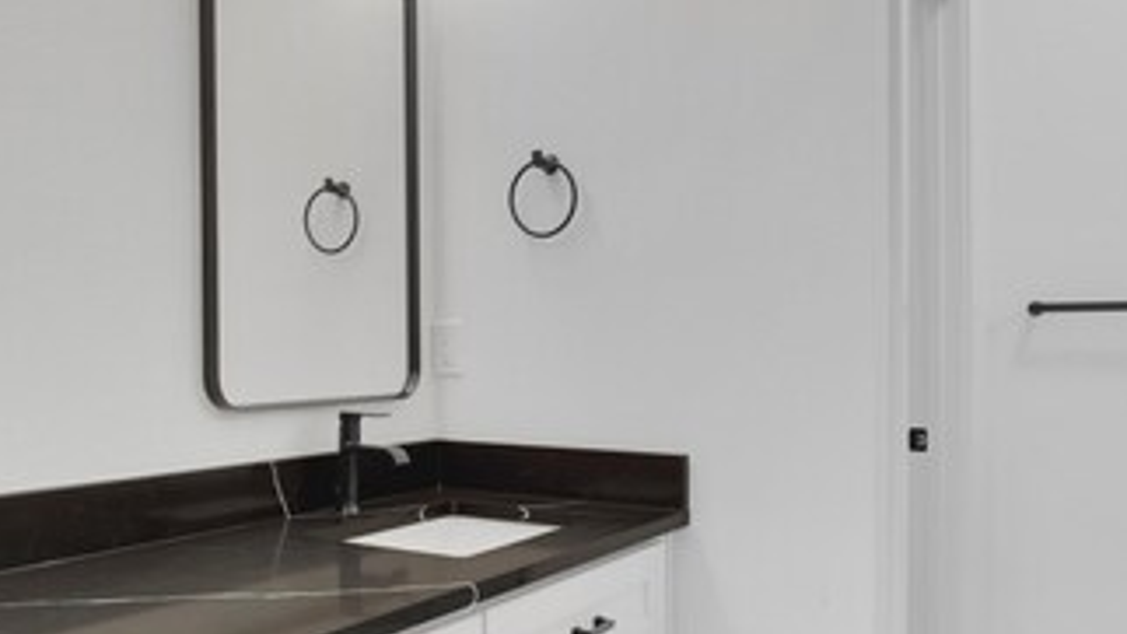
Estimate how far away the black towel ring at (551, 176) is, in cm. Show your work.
Endpoints: (542, 149), (542, 240)
Physical size ≈ 17.6 cm
Size in pixels = 240 - 149 = 91 px
Focal length ≈ 1160 px
Depth = focal length × physical size / size in pixels = 1160 × 17.6 / 91 = 224.4 cm
